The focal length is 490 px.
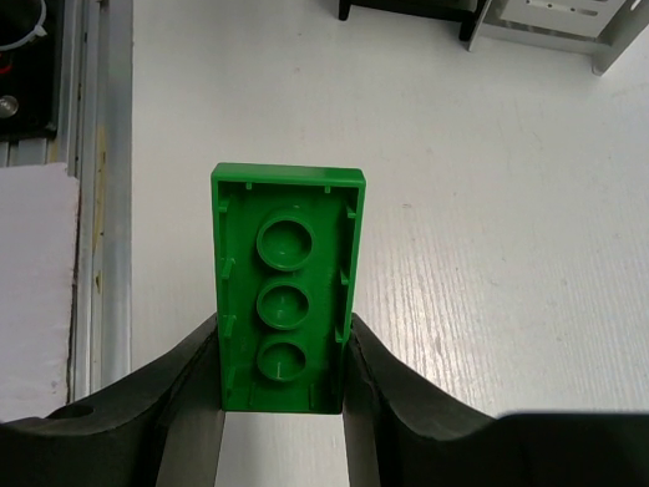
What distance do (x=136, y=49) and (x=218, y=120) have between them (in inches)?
3.86

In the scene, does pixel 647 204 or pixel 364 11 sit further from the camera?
pixel 364 11

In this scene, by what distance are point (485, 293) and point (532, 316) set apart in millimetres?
36

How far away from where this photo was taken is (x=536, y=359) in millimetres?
330

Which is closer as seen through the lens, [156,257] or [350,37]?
[156,257]

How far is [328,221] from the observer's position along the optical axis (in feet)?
0.358

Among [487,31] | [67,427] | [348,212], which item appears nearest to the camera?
[67,427]

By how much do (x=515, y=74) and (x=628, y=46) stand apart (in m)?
0.077

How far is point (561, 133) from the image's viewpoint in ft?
1.260

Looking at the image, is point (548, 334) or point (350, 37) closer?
point (548, 334)

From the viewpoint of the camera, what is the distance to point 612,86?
1.304 feet

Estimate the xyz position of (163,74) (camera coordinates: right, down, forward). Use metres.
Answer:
(-0.130, -0.137, 0.396)

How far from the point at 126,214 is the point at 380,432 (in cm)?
33.7

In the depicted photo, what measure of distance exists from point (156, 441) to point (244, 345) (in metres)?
0.052

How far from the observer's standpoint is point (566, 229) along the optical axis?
14.15 inches

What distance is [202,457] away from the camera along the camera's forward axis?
102 mm

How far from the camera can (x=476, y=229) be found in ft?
1.175

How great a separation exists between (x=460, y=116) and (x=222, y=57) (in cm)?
19.6

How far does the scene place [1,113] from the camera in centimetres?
37.2

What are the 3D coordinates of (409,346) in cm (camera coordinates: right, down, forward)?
(5.7, 7.0, 33.1)

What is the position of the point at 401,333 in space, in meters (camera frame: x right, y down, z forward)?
(0.053, 0.062, 0.334)

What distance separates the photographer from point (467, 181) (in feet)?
1.215

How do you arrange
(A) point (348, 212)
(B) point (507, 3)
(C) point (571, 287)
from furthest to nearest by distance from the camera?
(B) point (507, 3) > (C) point (571, 287) > (A) point (348, 212)
